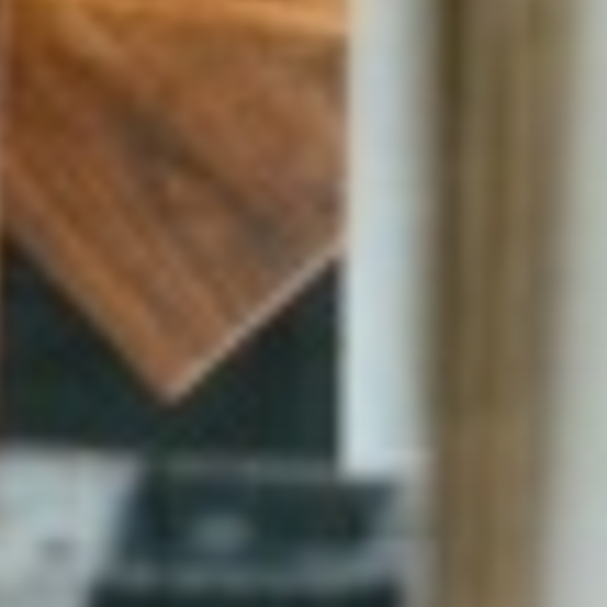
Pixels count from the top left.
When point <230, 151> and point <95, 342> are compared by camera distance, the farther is point <95, 342>.
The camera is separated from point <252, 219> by 39.7 centimeters.
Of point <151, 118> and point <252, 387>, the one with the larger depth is point <252, 387>.
